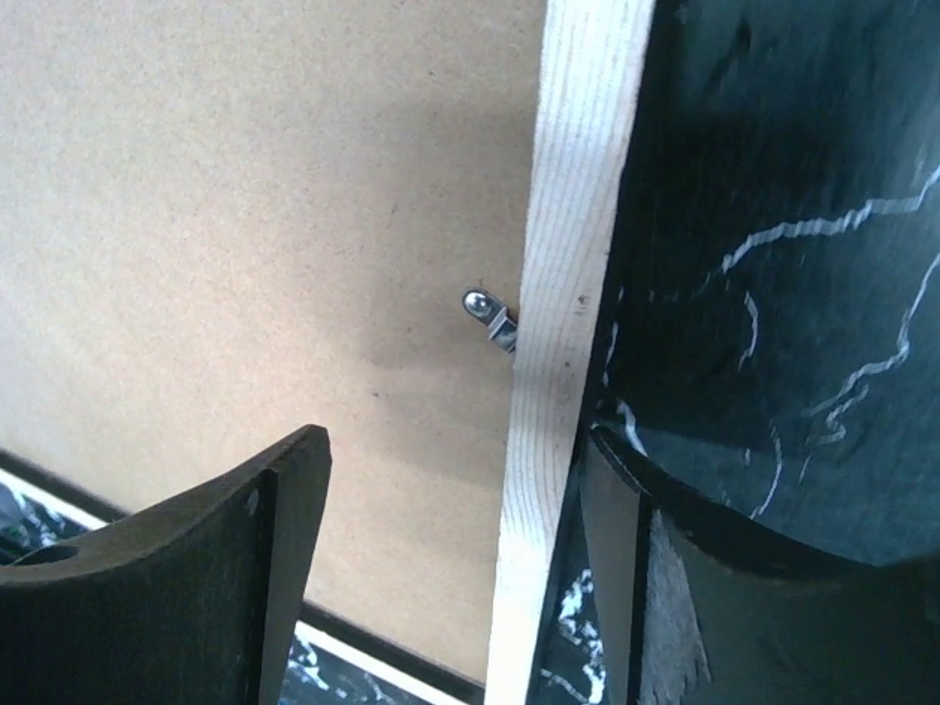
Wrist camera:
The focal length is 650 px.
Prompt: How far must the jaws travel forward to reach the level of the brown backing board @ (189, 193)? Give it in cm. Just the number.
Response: 6.2

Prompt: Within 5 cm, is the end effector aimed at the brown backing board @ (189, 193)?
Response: no

